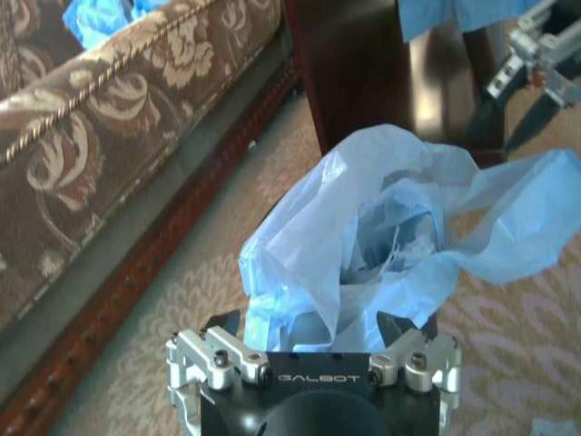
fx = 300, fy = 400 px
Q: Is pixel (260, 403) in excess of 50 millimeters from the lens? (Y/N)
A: Y
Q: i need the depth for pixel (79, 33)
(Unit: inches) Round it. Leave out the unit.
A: 40
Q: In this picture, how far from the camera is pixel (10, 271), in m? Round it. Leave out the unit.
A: 0.48
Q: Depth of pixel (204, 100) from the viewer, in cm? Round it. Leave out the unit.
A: 80
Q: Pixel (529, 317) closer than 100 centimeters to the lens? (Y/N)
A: Y
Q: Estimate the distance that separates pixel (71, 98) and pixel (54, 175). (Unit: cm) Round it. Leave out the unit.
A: 12
